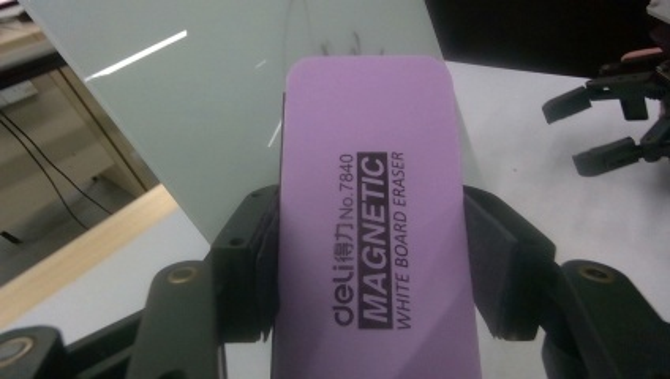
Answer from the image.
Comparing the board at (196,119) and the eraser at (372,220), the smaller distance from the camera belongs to the eraser.
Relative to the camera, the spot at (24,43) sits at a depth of 112.2 cm.
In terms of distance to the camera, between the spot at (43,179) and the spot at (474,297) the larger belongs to the spot at (43,179).
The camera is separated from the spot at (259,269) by 6.7 cm.
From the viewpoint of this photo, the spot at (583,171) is 28.3 cm away.
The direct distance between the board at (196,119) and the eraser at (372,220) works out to 11.6 cm.
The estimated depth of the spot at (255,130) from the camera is 17.7 cm.
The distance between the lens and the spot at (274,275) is 7.4 cm.
